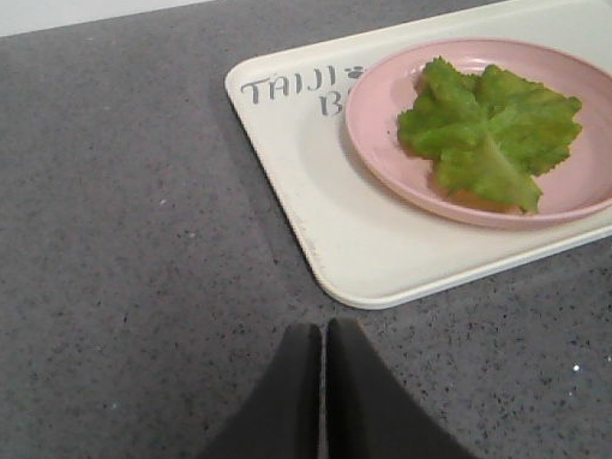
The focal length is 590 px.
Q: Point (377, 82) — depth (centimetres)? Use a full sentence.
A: Point (377, 82) appears at a camera distance of 43.2 centimetres.
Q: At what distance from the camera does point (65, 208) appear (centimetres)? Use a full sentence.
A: The estimated depth of point (65, 208) from the camera is 39.2 centimetres.
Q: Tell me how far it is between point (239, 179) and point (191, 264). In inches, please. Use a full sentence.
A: Measured in 3D, the distance from point (239, 179) to point (191, 264) is 3.0 inches.
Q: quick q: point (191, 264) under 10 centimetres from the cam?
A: no
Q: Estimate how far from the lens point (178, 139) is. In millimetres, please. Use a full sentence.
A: From where the picture was taken, point (178, 139) is about 434 millimetres away.
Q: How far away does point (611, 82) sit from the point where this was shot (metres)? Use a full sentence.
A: From where the picture was taken, point (611, 82) is about 0.416 metres away.
